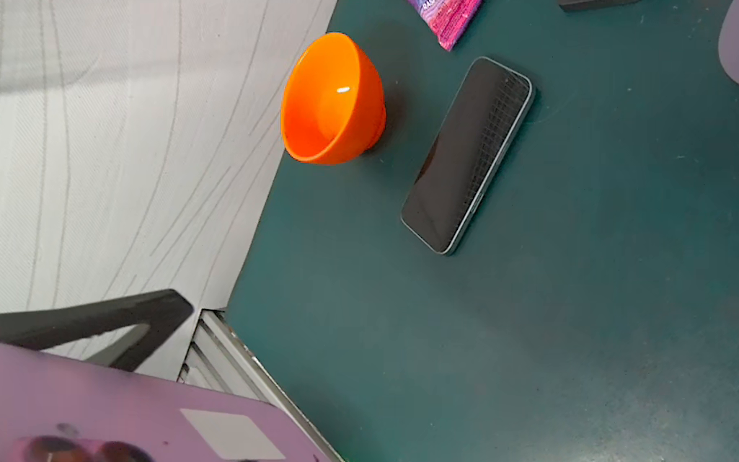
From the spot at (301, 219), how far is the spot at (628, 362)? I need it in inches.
15.2 inches
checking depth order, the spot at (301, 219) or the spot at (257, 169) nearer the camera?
the spot at (301, 219)
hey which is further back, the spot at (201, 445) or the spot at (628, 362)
the spot at (628, 362)
